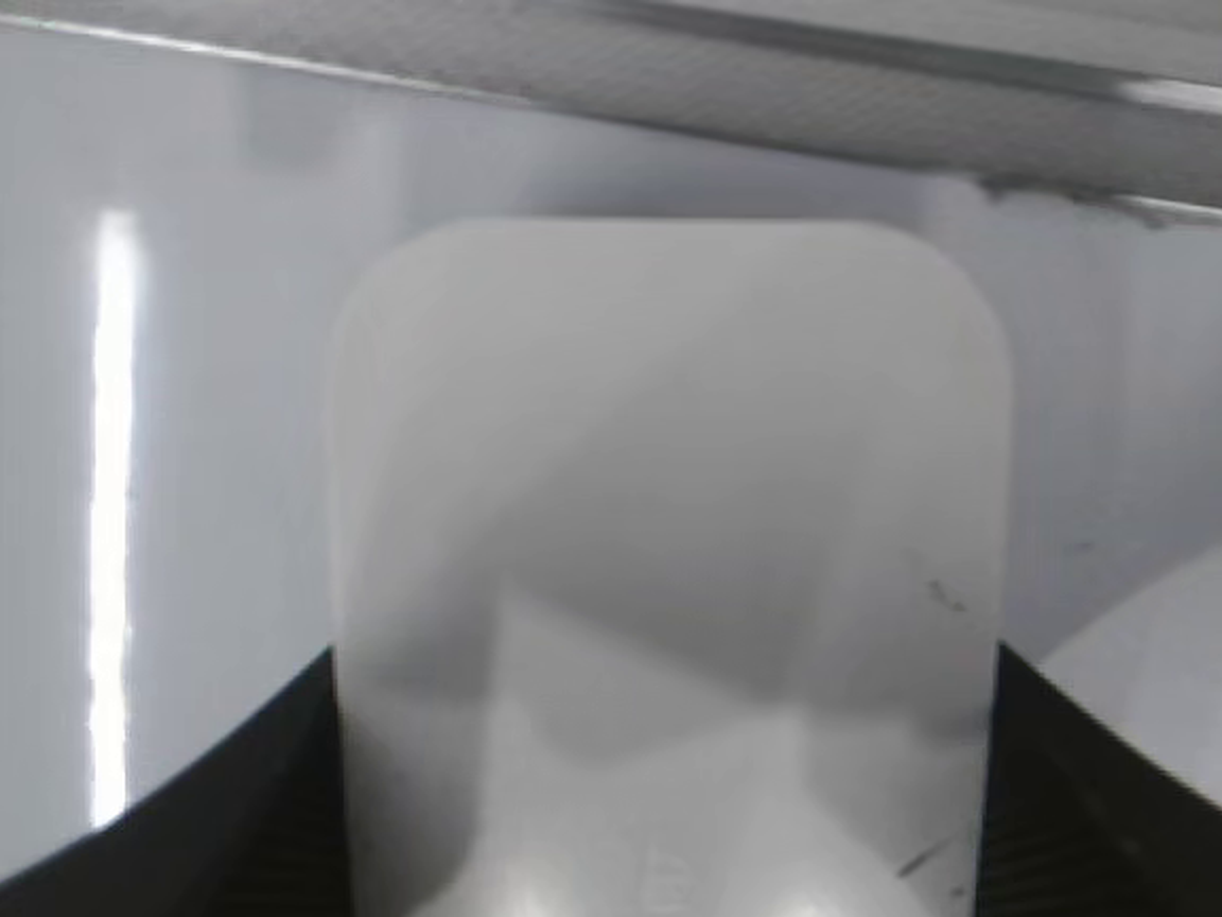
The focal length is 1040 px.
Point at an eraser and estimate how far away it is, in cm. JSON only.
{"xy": [667, 616], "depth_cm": 9.4}
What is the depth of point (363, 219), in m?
0.116
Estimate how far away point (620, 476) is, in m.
0.092
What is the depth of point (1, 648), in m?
0.138
